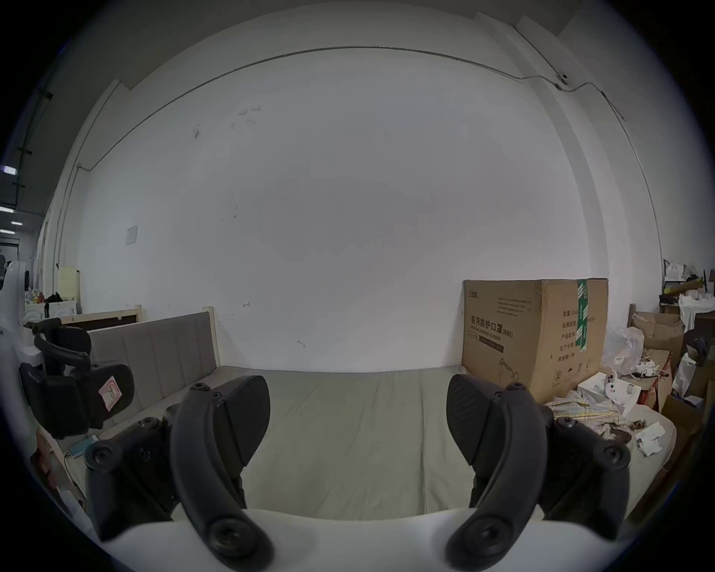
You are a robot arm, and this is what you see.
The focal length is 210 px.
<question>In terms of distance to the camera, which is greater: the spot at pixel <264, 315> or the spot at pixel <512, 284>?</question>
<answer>the spot at pixel <264, 315></answer>
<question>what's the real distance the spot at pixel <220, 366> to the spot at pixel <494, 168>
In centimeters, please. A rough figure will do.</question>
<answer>about 217 cm</answer>
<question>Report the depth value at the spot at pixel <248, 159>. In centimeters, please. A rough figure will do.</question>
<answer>about 112 cm</answer>
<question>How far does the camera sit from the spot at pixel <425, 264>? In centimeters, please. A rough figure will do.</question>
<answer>about 110 cm</answer>
